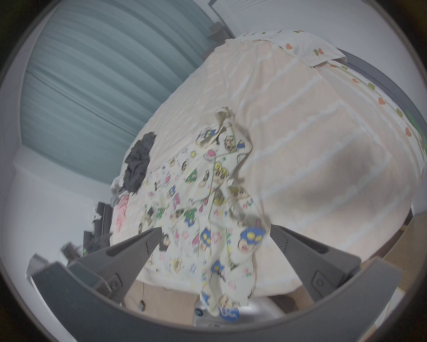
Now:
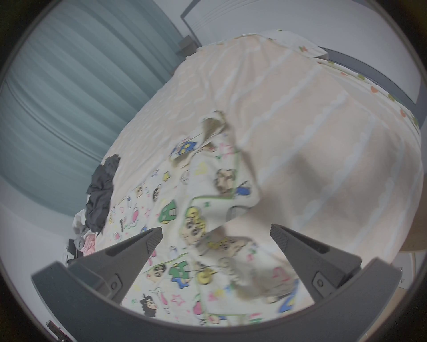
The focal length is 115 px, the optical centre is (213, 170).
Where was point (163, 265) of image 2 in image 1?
[182, 210]
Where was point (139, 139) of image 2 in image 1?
[173, 121]
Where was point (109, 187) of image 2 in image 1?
[146, 158]
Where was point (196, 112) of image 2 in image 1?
[218, 107]
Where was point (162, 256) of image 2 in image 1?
[183, 204]
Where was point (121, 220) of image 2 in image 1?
[156, 183]
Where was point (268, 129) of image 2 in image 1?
[261, 130]
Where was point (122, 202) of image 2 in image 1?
[158, 170]
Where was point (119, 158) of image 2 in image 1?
[154, 135]
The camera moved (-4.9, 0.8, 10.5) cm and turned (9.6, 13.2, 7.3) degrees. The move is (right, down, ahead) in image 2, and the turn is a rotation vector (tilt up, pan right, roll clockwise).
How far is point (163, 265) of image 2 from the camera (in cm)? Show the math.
In image 1: (182, 210)
Lens distortion: too large to triangulate
Depth by eye ≈ 16.1 cm
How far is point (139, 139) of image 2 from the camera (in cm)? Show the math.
In image 1: (173, 121)
Lens distortion: too large to triangulate
Depth by eye ≈ 48.8 cm
